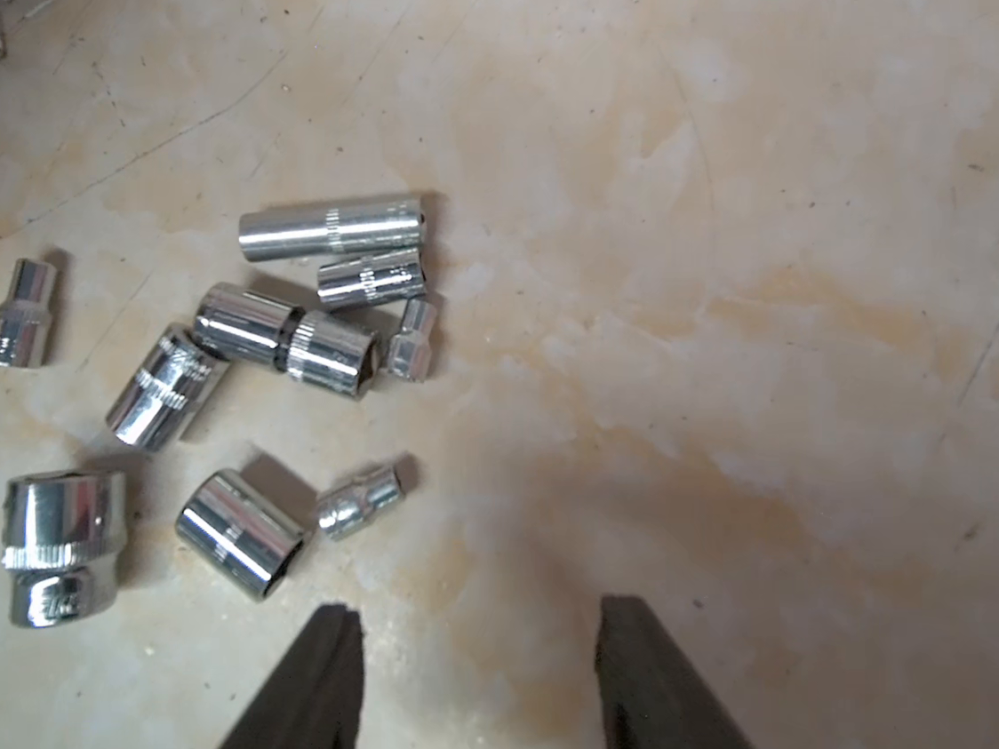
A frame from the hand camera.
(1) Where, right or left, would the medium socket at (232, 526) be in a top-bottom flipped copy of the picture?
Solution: left
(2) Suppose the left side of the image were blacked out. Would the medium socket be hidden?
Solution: yes
